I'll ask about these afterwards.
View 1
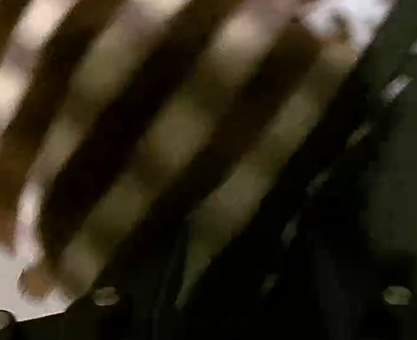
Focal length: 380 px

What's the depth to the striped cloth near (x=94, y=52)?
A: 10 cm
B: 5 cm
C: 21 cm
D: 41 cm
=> A
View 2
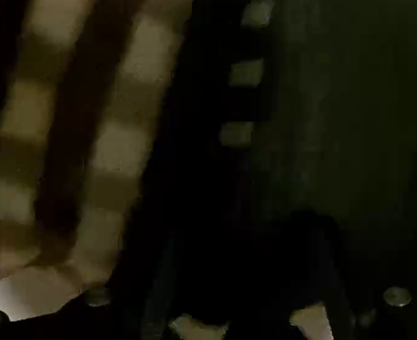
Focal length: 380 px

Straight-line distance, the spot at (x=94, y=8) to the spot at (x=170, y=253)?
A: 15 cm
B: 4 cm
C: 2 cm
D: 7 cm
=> D
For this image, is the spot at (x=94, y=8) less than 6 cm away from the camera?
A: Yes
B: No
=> B
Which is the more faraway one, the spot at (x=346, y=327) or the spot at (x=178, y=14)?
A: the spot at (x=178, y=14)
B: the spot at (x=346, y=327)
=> A
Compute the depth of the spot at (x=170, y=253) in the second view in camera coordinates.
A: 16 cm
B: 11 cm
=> B
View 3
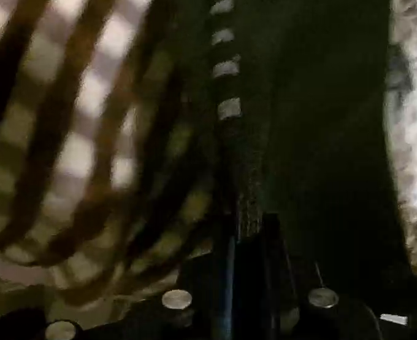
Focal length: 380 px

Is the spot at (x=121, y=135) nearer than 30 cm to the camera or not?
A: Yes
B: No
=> A
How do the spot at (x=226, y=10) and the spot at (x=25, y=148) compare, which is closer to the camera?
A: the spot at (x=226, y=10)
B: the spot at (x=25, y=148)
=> B
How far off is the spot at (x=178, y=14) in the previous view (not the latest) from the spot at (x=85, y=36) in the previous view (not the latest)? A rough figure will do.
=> 3 cm.
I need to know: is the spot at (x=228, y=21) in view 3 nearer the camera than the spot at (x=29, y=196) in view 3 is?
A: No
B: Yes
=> A
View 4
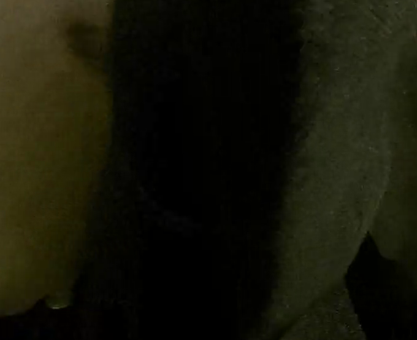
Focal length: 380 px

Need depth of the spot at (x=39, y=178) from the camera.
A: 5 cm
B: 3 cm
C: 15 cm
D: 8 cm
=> D
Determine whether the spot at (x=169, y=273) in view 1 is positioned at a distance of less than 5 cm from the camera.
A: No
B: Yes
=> A
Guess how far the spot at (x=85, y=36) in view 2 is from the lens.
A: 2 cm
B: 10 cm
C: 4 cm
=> B
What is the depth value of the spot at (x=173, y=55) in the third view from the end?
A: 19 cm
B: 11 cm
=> B
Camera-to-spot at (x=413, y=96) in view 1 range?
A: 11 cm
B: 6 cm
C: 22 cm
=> A
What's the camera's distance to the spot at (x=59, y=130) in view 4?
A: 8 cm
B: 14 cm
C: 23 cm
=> A
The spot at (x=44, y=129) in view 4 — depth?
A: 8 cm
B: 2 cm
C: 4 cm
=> A
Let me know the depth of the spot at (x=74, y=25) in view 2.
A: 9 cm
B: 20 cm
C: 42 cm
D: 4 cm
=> A
